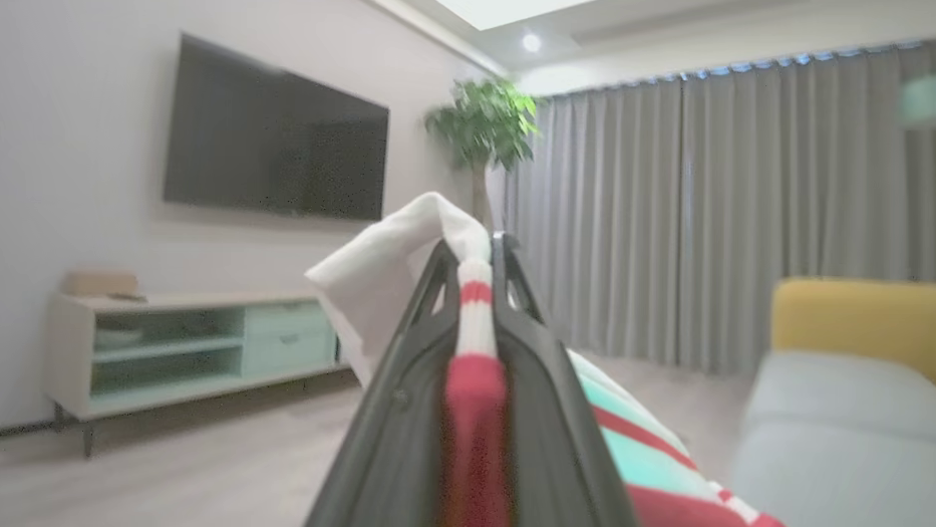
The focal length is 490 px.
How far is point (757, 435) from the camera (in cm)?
113.7
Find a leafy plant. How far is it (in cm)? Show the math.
Pixel: (485, 122)
Edges: (426, 117), (515, 164)
Size in pixels = sqrt((515 - 426)^2 + (164 - 117)^2) = 101 px
Physical size ≈ 69.8 cm
Depth = focal length * physical size / size in pixels = 490 * 69.8 / 101 = 338.6 cm
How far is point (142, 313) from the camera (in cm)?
185.9
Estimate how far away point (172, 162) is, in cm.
201.3
